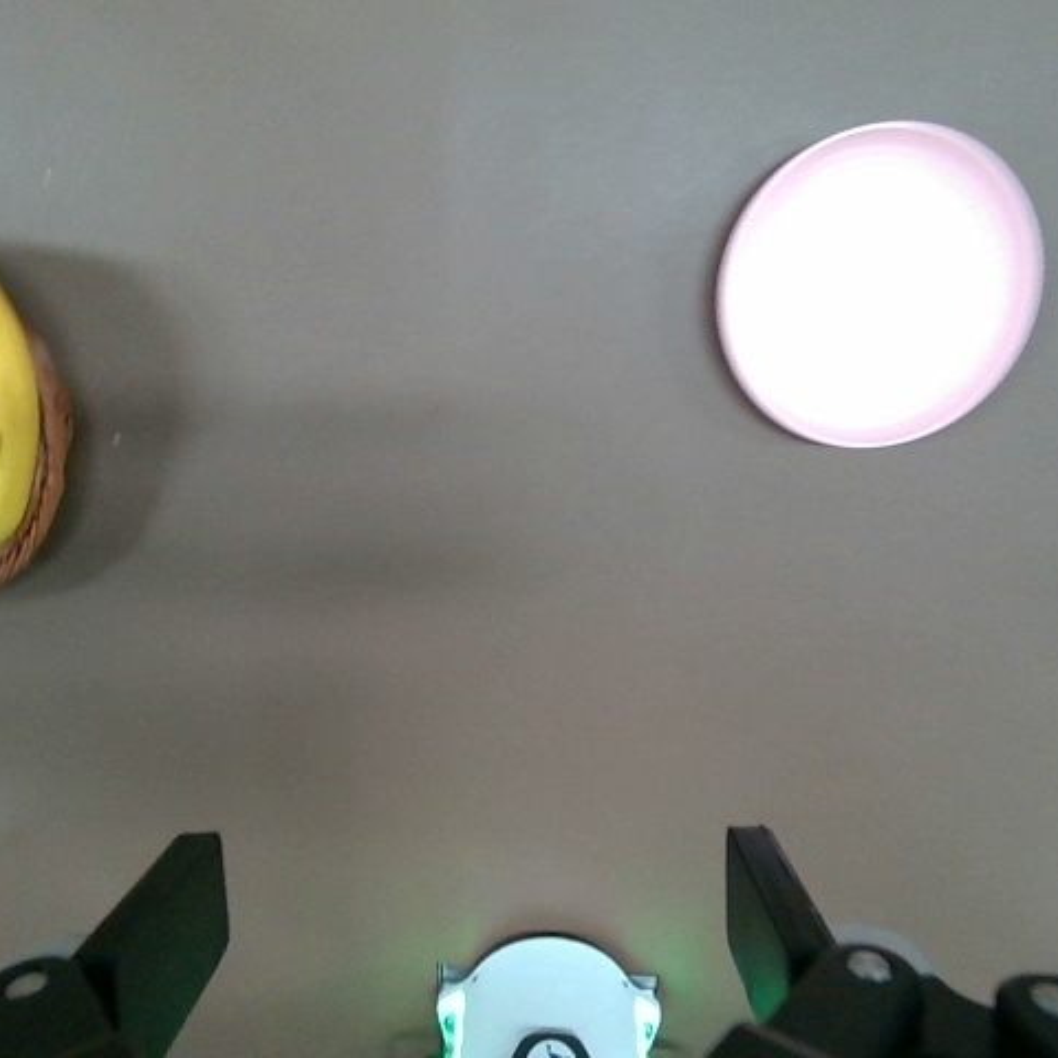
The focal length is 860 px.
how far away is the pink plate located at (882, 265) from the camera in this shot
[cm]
54.2 cm
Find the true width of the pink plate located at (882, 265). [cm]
20.2 cm
